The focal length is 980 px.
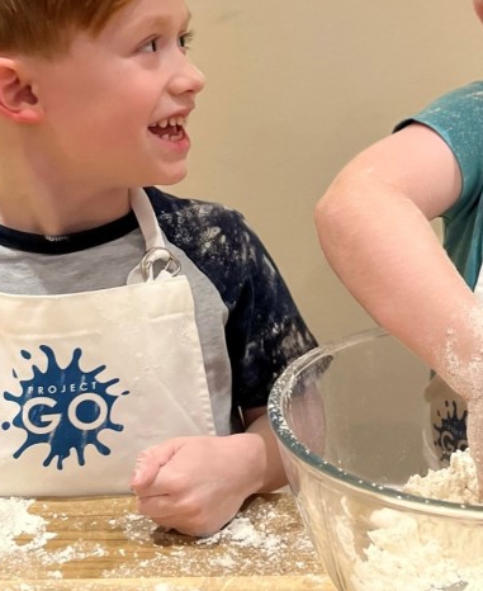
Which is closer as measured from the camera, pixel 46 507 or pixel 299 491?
pixel 299 491

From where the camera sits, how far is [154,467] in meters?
0.85

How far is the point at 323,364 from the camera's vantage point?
809 mm

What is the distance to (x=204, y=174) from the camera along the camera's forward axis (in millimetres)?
1451

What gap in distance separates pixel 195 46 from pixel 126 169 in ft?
1.45

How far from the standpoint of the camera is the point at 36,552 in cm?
84

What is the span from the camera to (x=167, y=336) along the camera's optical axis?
1.04 m

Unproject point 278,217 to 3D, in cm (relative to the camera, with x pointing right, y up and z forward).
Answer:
(6, 12, 146)

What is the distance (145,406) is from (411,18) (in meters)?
0.67

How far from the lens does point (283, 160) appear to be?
1427 mm

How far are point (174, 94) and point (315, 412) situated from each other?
0.37 m

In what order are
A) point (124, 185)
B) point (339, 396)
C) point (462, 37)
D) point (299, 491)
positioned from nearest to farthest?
point (299, 491) → point (339, 396) → point (124, 185) → point (462, 37)

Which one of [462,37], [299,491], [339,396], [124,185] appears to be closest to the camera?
[299,491]

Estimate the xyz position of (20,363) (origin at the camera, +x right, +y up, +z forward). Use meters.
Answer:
(-0.22, -0.07, 1.04)

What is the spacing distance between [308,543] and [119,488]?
28cm

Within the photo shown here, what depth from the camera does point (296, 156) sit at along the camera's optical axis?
142cm

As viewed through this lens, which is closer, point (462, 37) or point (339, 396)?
point (339, 396)

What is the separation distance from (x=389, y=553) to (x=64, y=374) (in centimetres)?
48

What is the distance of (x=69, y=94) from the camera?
3.18 ft

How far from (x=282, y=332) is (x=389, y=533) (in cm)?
49

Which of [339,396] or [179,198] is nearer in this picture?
[339,396]

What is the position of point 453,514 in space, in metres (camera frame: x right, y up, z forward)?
(0.12, -0.13, 0.56)

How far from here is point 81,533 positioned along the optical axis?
2.85 ft
